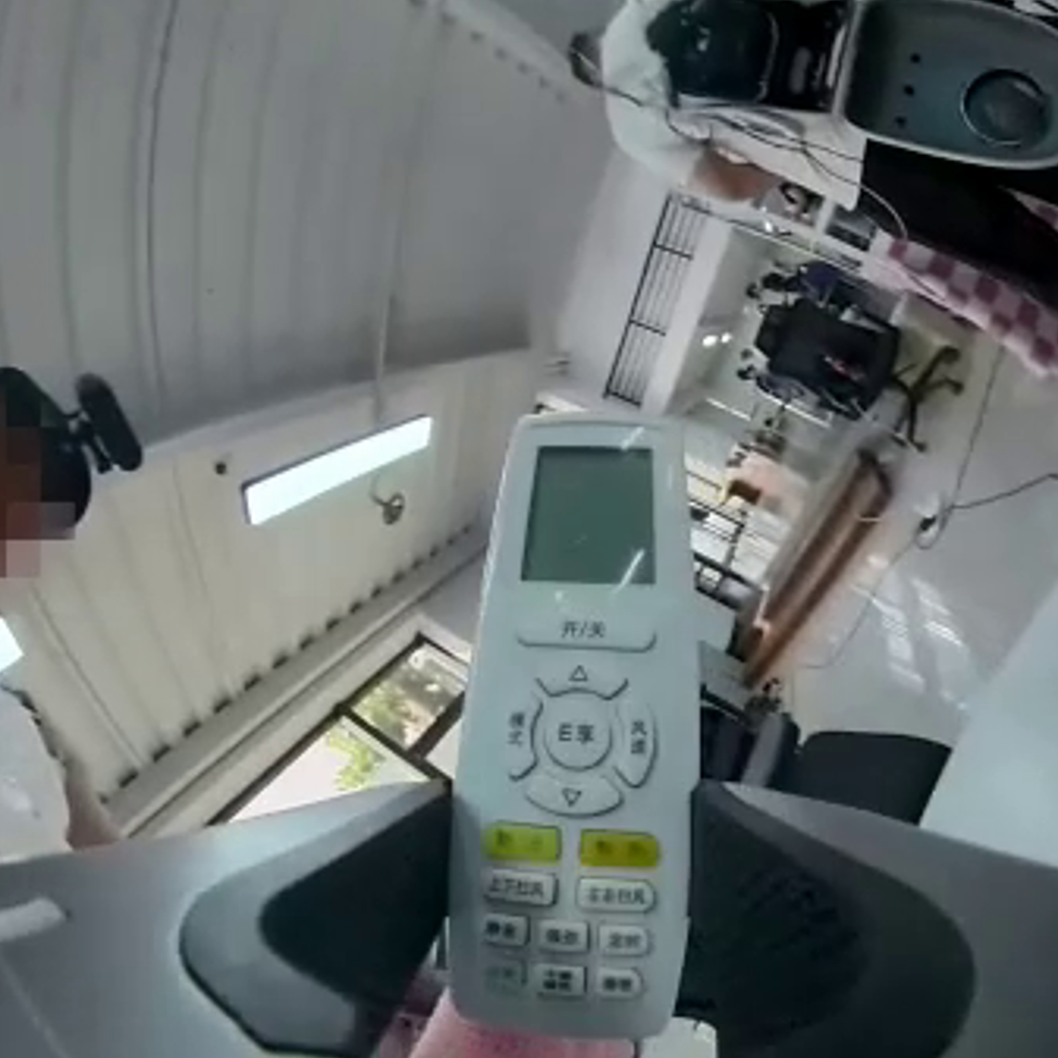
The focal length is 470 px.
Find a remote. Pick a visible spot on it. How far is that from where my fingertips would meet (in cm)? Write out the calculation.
Where the fingertips would meet: pixel (548, 780), depth ≈ 10.7 cm
Remote: pixel (569, 874), depth ≈ 8.3 cm
Forward = object depth − fingertip depth = 8.3 − 10.7 = -2.4 cm
Right of the fingertips ≈ 0.5 cm
Down from the fingertips ≈ 1.0 cm
Distance = √(forward² + right² + down²) = √((-2.4)² + 0.5² + 1.0²) = 2.6 cm
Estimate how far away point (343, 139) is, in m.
1.578
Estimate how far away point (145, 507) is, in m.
1.626
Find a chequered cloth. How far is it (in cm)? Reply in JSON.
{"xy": [981, 299], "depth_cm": 95.8}
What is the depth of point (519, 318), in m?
3.510
